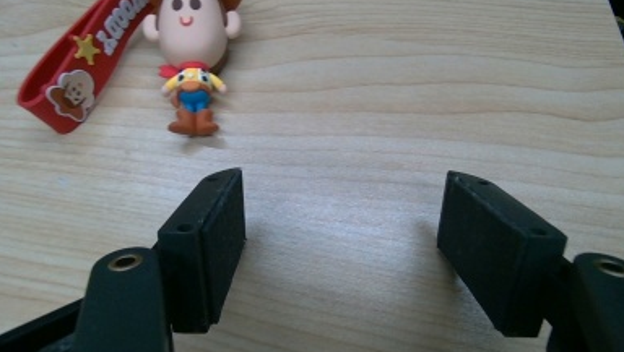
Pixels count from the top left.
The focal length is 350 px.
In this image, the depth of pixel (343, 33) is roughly 155 mm.
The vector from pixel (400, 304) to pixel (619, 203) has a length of 83 mm.
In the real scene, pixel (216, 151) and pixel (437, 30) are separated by 110 mm, point to point.
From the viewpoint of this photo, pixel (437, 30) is 156 mm away.
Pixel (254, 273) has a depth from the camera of 105 mm.
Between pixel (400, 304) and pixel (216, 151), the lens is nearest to pixel (400, 304).
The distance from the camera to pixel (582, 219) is 113 mm.
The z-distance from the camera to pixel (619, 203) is 116 mm.
